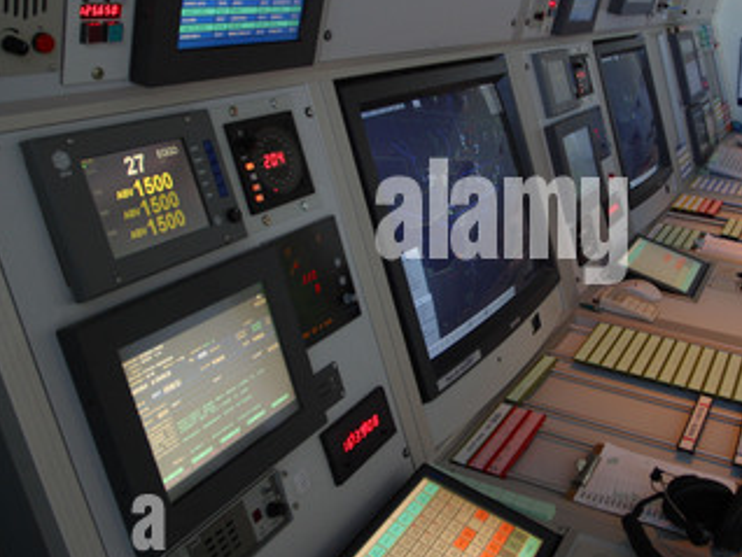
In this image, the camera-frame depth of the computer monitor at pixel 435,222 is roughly 137 cm.
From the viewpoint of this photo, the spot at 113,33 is 94 cm away.
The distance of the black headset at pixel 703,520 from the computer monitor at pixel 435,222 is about 57 cm.
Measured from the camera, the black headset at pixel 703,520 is 118 cm away.
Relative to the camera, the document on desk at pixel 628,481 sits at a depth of 128 cm.
